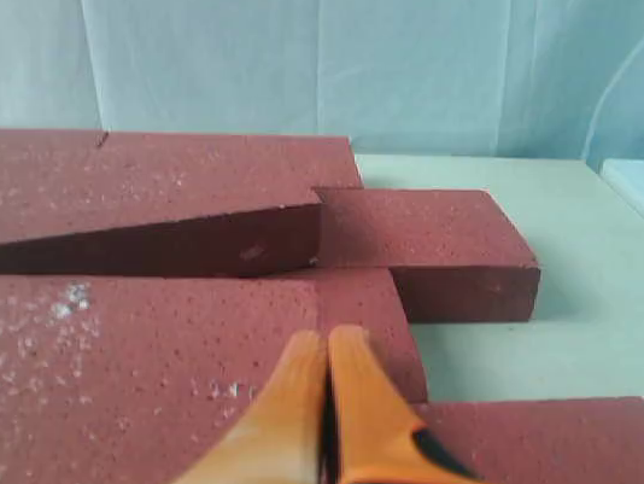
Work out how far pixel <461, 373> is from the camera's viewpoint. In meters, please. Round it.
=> 0.40
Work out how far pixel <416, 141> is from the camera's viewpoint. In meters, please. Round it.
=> 0.70
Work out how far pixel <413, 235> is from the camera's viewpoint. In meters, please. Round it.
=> 0.45
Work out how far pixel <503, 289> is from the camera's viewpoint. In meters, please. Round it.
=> 0.43
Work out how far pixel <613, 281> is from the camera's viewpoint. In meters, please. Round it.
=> 0.50
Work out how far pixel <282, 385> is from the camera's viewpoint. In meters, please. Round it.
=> 0.09
